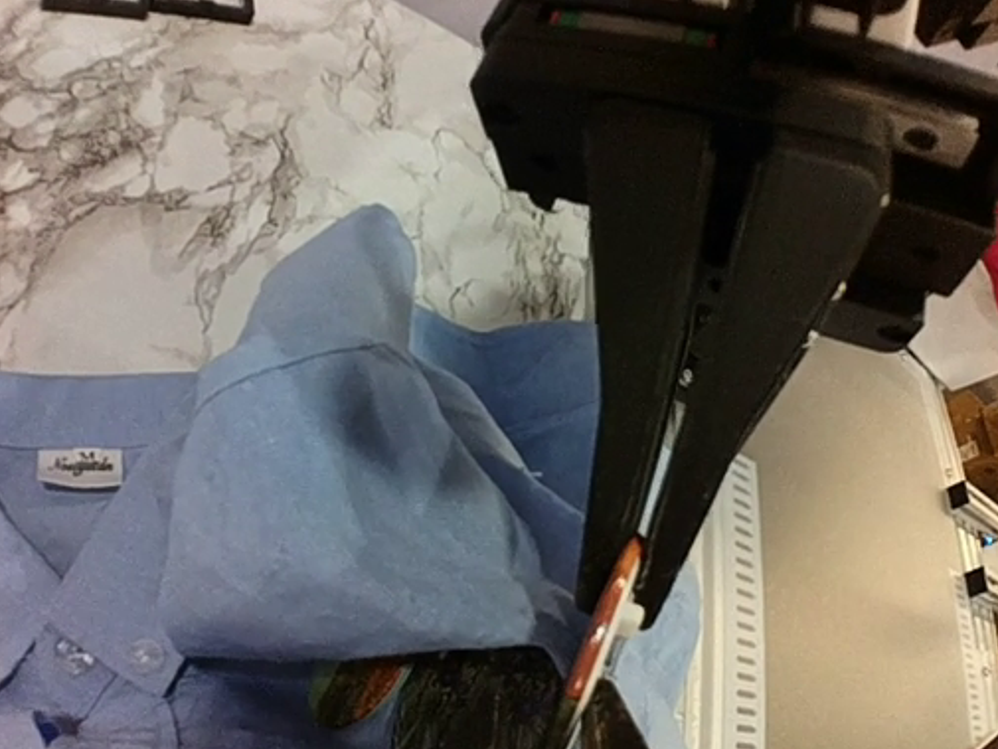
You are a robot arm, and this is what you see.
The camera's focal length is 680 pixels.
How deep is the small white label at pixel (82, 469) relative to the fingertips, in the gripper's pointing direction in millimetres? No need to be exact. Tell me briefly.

About 107 mm along the axis.

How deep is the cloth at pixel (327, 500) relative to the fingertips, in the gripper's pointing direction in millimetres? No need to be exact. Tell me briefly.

About 35 mm along the axis.

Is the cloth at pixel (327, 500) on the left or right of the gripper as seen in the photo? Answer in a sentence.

I'd say left.

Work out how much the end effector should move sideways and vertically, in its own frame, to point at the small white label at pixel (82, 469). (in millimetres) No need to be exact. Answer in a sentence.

The gripper should go 169 mm left and 35 mm down.

